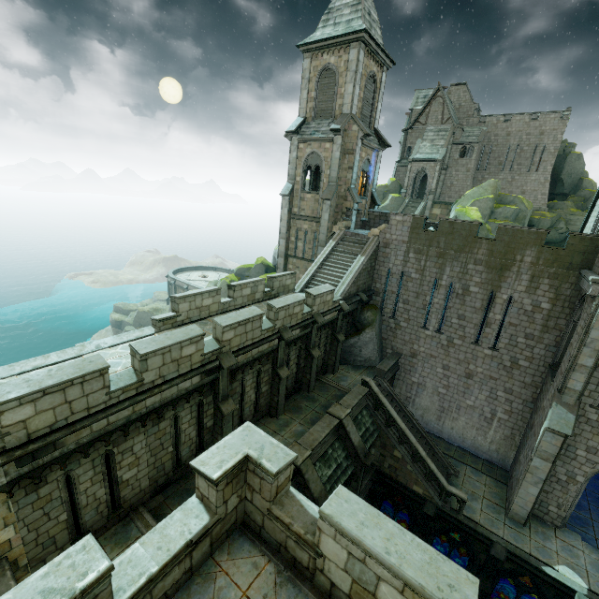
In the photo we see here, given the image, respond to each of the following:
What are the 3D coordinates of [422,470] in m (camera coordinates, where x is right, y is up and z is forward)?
(6.85, -9.51, 16.67)

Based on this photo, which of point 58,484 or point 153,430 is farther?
point 153,430

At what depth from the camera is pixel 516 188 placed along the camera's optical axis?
43.8 meters

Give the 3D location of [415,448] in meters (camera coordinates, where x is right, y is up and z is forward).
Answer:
(6.32, -8.16, 16.38)

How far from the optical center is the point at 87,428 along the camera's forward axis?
7.95 meters

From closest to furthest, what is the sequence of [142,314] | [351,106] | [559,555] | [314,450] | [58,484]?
[58,484] → [314,450] → [559,555] → [351,106] → [142,314]

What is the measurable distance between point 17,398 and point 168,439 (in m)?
5.16

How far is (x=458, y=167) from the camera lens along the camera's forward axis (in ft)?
150

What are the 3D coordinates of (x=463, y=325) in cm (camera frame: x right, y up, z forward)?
(1058, -166, 1930)

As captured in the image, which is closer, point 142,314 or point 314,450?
point 314,450

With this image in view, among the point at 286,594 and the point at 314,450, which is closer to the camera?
the point at 286,594

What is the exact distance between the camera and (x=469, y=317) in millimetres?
19016

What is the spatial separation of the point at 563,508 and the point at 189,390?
19.3 metres

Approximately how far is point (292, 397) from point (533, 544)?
13597 mm

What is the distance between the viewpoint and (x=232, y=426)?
12391 millimetres

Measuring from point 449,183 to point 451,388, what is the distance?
1499 inches

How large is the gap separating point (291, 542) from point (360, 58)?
89.0 ft

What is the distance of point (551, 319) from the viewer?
16594mm

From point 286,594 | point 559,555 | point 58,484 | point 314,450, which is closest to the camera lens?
point 286,594

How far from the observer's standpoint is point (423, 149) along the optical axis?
150 feet

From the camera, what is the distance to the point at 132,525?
9.76 m

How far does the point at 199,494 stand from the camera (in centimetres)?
512

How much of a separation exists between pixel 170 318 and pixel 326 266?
11.6 metres
